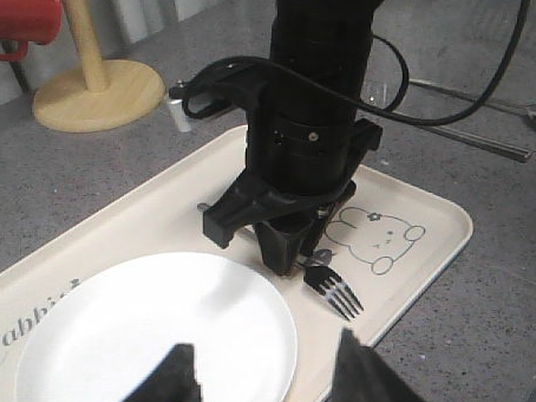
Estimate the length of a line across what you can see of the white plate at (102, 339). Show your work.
Real span ≈ 18.1 cm
Edges: (25, 346), (295, 368)
Apparent span = √((295 − 25)² + (368 − 346)²) = 271 px
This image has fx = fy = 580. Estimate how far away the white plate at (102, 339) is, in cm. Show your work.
Distance = focal length × real span ÷ apparent span = 580 × 18.1 ÷ 271 = 38.7 cm
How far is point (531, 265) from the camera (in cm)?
44.3
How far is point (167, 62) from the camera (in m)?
0.742
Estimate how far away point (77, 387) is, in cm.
38.2
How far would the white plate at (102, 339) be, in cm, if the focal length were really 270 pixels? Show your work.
Distance = focal length × real span ÷ apparent span = 270 × 18.1 ÷ 271 = 18.0 cm
